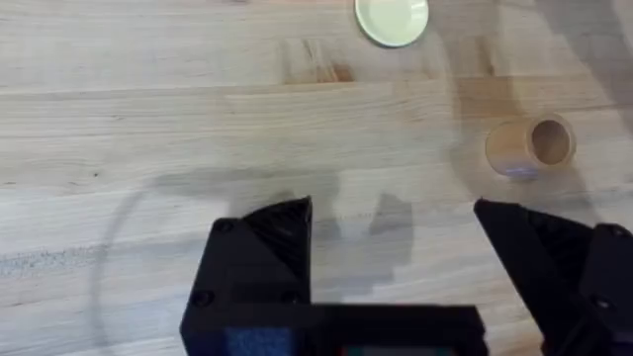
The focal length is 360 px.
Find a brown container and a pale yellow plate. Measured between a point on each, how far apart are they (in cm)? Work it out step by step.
Brown container: at (531, 148), depth ≈ 34.5 cm
Pale yellow plate: at (393, 21), depth ≈ 37.9 cm
Difference across the image ≈ 18.6 cm
Depth difference = 37.9 − 34.5 = 3.4 cm
Distance = √(difference across the image² + depth difference²) = √(18.6² + 3.4²) = 18.9 cm
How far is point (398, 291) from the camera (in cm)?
37.4
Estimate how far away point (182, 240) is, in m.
0.34
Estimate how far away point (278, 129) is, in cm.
35.6
